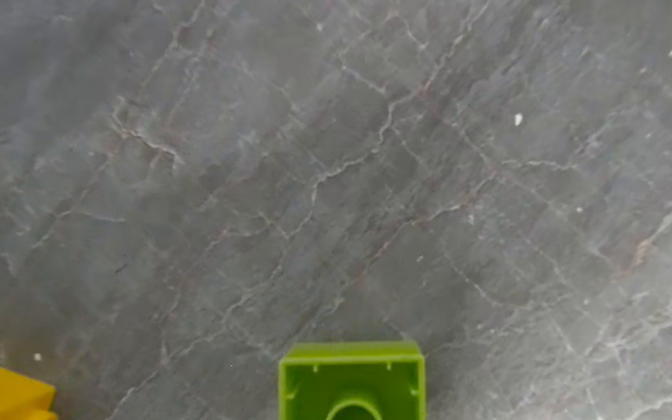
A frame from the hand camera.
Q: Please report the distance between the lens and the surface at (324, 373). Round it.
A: The camera is 12 centimetres from the surface at (324, 373).
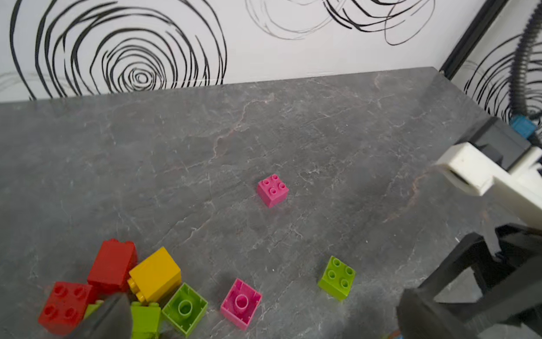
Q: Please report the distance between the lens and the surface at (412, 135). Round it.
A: The camera is 56 centimetres from the surface at (412, 135).
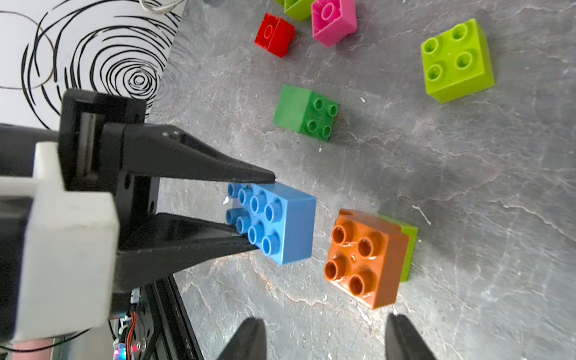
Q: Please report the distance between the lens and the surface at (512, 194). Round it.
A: The camera is 15 centimetres from the surface at (512, 194).
